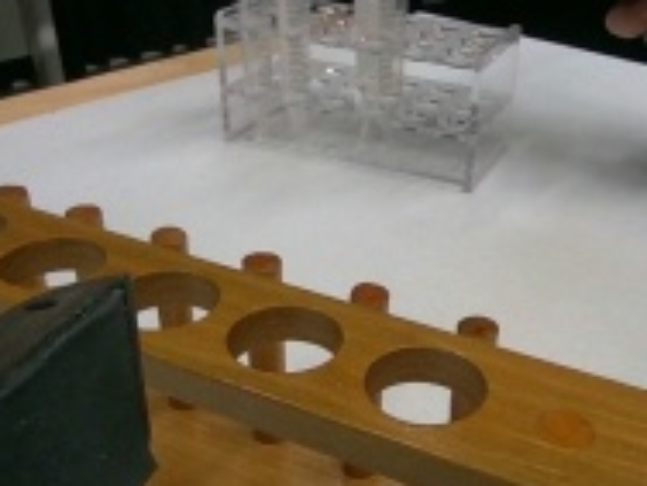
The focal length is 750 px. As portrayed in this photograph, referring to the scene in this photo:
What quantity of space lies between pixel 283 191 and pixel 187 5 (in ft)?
7.969

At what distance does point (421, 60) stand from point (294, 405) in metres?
0.289

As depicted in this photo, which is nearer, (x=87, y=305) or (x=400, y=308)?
(x=87, y=305)

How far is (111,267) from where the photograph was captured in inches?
6.90

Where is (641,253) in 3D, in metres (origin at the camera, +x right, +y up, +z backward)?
(0.154, -0.005, -0.345)

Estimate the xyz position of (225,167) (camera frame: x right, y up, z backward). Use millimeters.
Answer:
(-52, 41, -430)

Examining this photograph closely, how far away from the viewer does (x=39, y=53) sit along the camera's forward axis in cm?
186.1

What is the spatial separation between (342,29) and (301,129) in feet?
0.199

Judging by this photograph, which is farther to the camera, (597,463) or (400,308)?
(400,308)

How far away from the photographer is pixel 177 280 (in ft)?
0.571

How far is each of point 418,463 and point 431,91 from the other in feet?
0.967

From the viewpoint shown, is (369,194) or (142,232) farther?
(369,194)

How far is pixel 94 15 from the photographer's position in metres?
2.452

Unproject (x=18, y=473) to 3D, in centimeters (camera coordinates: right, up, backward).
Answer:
(-2.7, -2.1, -7.0)

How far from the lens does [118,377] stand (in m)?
0.086

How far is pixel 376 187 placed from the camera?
1.334 feet

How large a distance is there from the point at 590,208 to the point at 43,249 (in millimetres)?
289

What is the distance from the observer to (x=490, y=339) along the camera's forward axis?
0.169m

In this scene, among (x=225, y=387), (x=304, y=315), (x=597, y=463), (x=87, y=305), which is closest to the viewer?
(x=87, y=305)

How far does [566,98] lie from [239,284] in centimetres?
44.1

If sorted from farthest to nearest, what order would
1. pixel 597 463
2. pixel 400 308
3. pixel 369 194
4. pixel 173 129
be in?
pixel 173 129 → pixel 369 194 → pixel 400 308 → pixel 597 463

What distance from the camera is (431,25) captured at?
44.0 centimetres

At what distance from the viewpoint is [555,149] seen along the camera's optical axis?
456mm
